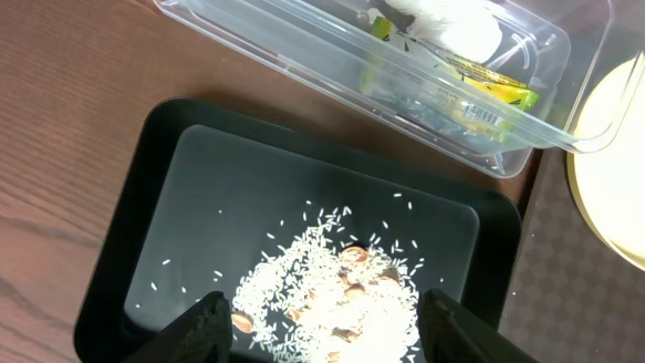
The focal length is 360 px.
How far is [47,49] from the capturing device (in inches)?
11.08

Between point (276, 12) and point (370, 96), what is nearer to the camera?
point (276, 12)

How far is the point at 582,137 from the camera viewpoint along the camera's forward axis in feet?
0.64

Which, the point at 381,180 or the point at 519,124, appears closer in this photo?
the point at 519,124

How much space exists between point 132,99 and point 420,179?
0.23 meters

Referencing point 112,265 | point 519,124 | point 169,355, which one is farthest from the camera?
point 112,265

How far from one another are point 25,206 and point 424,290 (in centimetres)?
31.4

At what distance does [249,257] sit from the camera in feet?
0.90

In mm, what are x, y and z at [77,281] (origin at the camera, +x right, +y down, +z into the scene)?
(-185, 76, 268)

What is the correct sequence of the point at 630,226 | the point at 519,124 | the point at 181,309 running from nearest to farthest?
the point at 519,124 → the point at 181,309 → the point at 630,226

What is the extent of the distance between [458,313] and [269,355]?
23.3 centimetres

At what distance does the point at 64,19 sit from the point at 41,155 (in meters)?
0.11

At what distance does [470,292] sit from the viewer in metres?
0.28

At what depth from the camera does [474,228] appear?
0.947 ft

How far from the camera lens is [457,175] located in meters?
0.29

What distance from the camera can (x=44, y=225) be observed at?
0.886 feet

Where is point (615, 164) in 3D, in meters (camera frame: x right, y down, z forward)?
(0.245, -0.014, 0.298)

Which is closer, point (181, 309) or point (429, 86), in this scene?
point (429, 86)

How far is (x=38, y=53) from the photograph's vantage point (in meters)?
0.28

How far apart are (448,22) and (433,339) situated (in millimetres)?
260

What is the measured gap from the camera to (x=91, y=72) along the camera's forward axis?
282 mm

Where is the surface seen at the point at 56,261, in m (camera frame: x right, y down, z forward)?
(-0.201, 0.061, 0.268)

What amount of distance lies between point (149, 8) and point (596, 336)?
1.474ft
